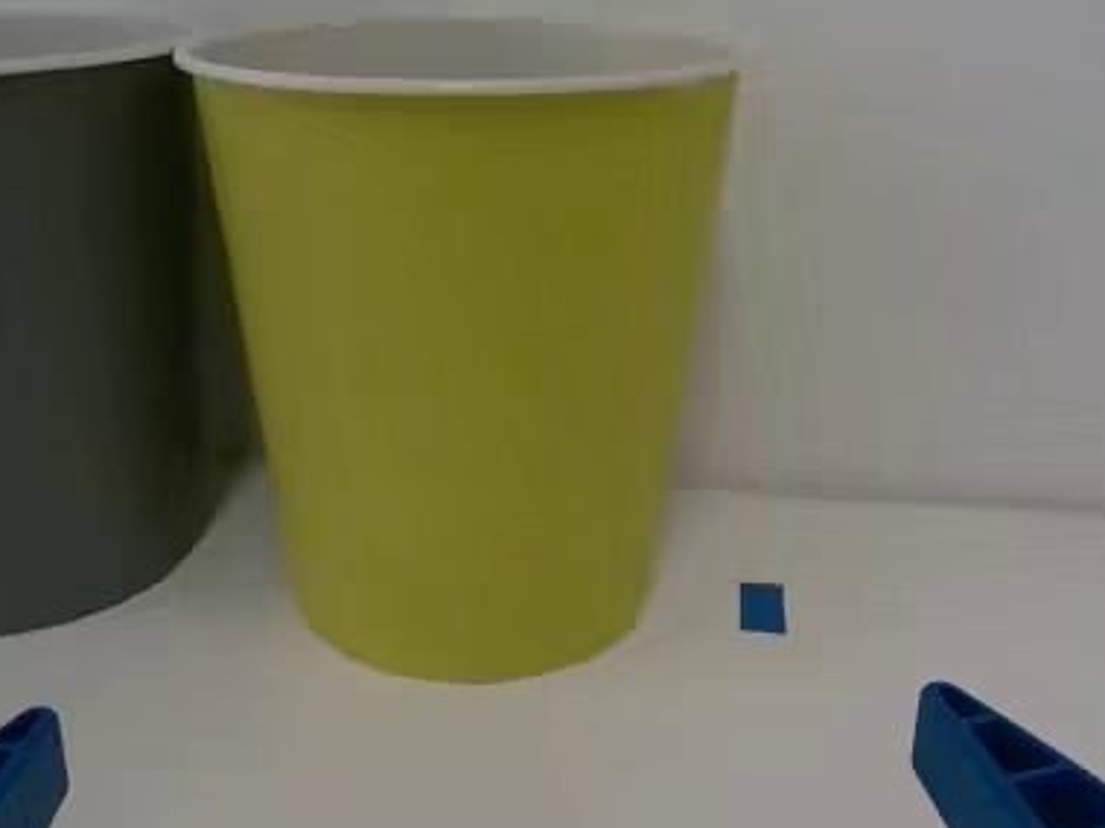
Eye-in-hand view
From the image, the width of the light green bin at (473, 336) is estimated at 16 centimetres.
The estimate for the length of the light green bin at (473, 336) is 28 centimetres.
